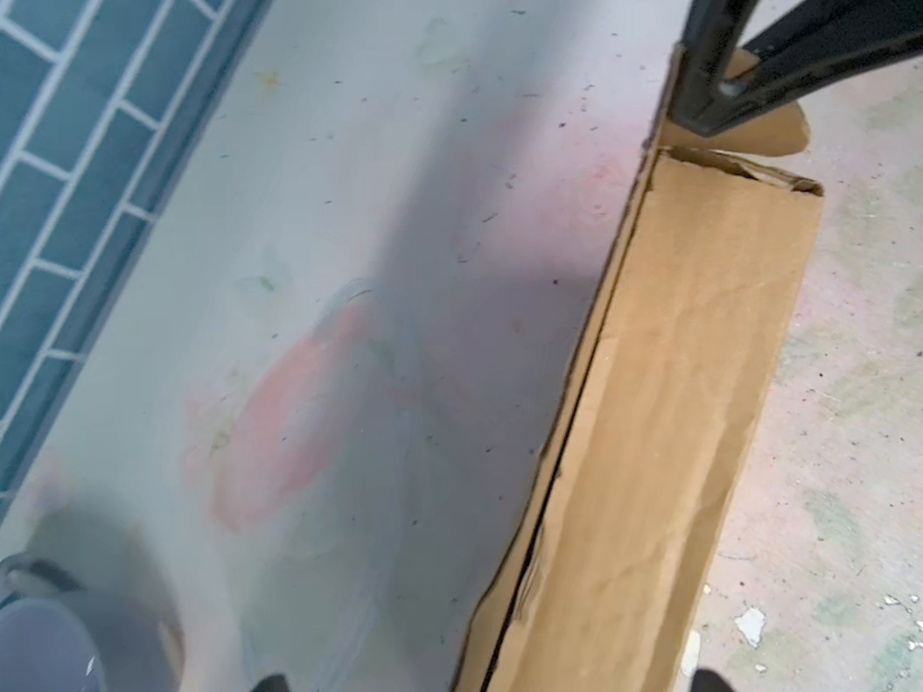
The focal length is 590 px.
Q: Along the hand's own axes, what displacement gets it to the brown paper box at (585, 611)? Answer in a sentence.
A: Measured from the fingertips in gripper coordinates, the brown paper box at (585, 611) lies 0.028 meters to the right, 0.051 meters down and 0.056 meters forward.
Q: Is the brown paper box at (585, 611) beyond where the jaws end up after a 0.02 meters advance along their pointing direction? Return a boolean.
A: true
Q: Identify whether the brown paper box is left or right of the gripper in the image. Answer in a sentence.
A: From the hand's current position, the brown paper box is to the right.
